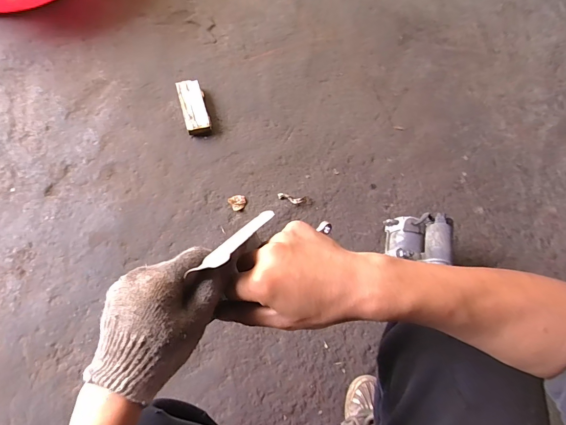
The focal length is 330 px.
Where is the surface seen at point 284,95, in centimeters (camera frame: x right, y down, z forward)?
(0.2, -31.4, 89.5)

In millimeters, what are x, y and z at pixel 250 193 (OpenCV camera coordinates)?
(-80, -46, 799)

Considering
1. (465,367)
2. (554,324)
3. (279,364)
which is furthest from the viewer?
(279,364)

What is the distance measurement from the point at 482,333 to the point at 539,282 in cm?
6.6

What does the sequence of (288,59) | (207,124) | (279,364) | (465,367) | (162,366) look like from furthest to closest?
(288,59) → (207,124) → (279,364) → (465,367) → (162,366)

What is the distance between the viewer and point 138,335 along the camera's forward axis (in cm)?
23.5

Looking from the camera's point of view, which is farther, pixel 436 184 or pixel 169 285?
pixel 436 184

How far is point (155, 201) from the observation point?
779 millimetres

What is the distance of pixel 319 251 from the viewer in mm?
280

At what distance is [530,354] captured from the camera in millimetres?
277

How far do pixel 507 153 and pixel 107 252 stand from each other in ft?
3.29

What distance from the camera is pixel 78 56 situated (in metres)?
0.91

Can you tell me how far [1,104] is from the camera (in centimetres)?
83.2

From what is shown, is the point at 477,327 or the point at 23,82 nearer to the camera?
the point at 477,327

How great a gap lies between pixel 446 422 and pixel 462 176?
0.67 m

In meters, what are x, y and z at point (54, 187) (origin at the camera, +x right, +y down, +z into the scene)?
(-0.554, -0.061, 0.774)

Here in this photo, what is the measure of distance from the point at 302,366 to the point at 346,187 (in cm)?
42.3

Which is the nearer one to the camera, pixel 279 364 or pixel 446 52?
pixel 279 364

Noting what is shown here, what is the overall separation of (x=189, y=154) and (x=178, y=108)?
13.9cm

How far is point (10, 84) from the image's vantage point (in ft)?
2.80

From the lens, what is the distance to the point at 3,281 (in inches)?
27.15

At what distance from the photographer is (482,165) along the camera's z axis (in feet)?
2.83

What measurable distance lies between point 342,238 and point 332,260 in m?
0.53
